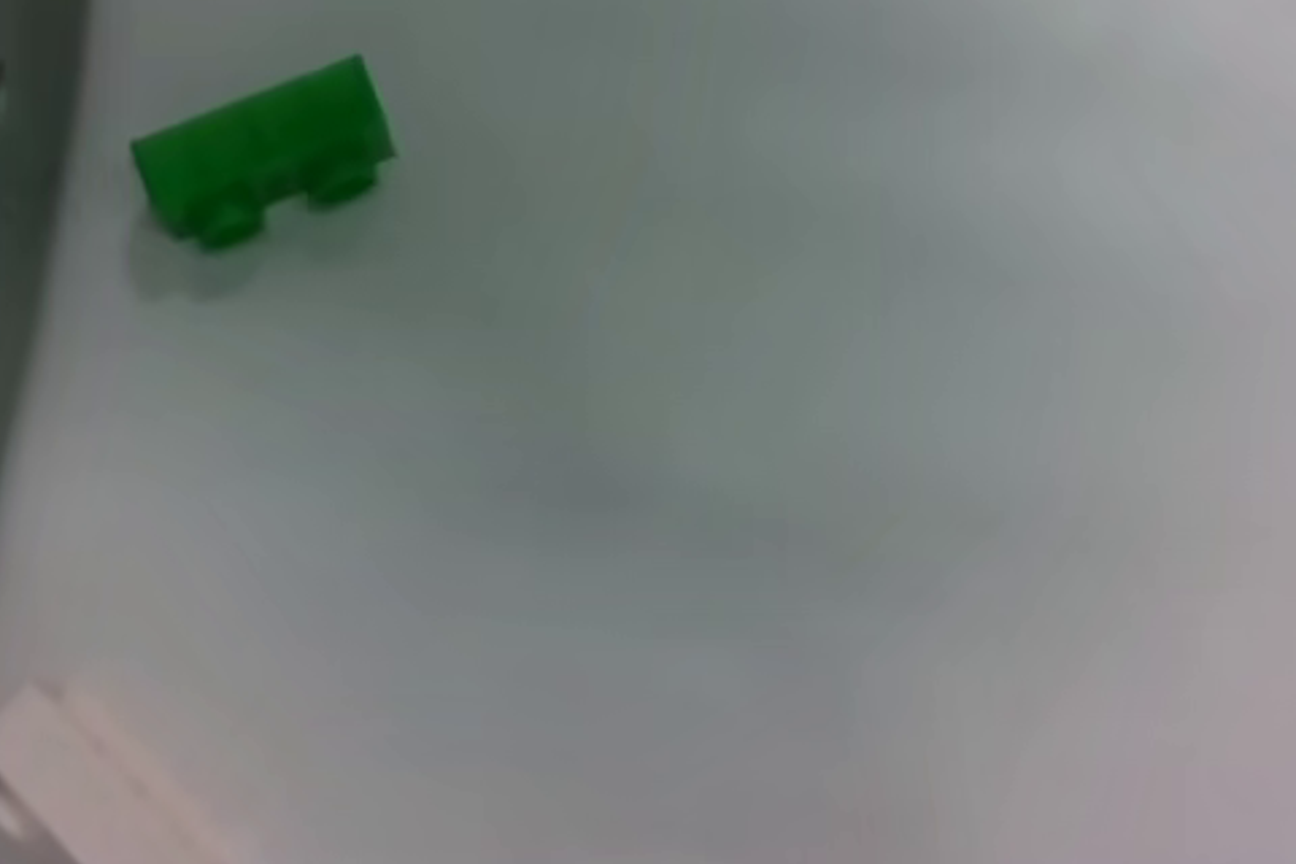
How far is the green block @ (268, 149) from where the picture was taken? Answer: Roughly 205 mm.
What is the real-world size of the green block @ (268, 149) at its longest? Answer: Roughly 32 mm.
How far away from the viewer does the white block @ (106, 843) sit? Answer: Roughly 187 mm.
